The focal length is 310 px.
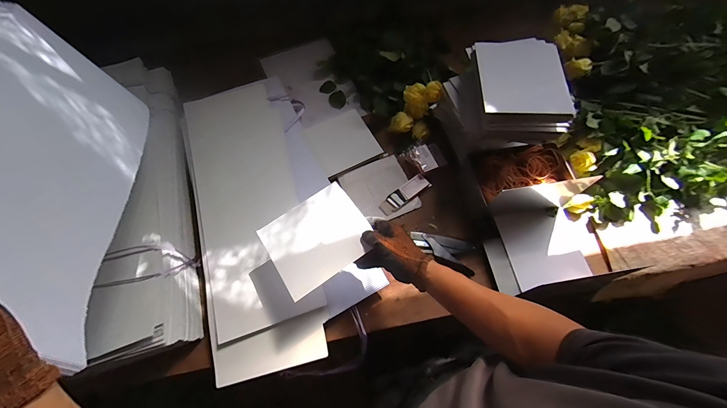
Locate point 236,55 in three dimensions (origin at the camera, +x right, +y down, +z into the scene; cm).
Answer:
(-42.5, -49.8, 103.5)

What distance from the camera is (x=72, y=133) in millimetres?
408

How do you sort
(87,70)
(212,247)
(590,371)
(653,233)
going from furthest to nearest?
1. (653,233)
2. (212,247)
3. (87,70)
4. (590,371)

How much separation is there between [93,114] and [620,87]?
1063 millimetres

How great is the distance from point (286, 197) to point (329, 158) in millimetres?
154

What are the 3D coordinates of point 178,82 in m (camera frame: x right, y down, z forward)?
(-0.627, -0.410, 1.049)

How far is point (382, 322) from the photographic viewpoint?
632 millimetres

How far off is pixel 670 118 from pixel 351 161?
75.0 cm

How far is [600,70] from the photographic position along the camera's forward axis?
74.3 cm

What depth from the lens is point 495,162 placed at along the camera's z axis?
0.680 metres

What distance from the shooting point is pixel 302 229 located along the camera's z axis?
56.7cm

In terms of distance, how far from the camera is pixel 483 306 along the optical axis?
1.409 ft

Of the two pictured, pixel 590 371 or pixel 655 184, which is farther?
pixel 655 184

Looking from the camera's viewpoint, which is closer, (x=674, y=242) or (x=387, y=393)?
(x=387, y=393)

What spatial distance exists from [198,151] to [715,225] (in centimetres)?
121.0

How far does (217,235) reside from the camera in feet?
2.158

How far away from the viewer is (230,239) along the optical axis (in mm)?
651

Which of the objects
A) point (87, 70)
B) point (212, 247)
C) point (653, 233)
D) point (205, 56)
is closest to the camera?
point (87, 70)

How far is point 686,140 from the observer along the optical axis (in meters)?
0.689

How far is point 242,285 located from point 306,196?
0.737 feet

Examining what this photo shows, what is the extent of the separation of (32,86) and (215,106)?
1.354 feet

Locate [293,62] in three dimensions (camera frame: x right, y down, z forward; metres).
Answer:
(-0.212, -0.431, 0.943)
